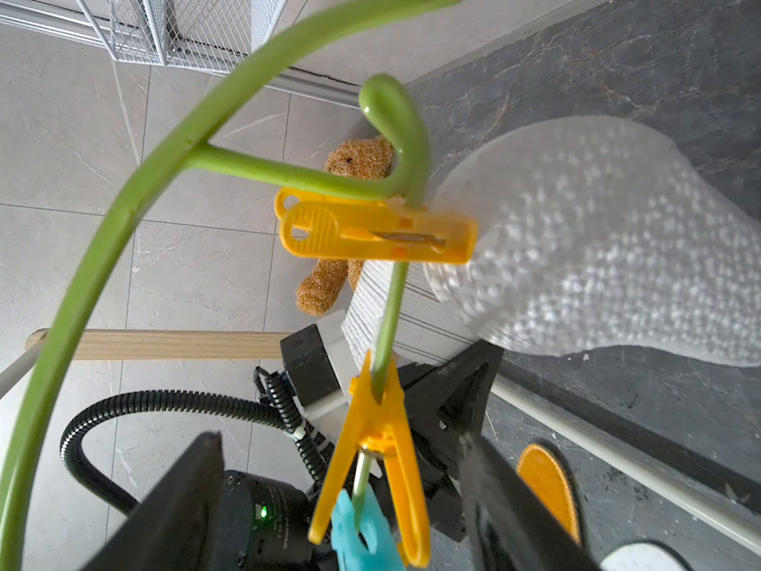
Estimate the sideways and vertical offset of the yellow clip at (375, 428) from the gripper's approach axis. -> Right: 9 millimetres and down: 25 millimetres
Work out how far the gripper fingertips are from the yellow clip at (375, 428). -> Approx. 37 millimetres
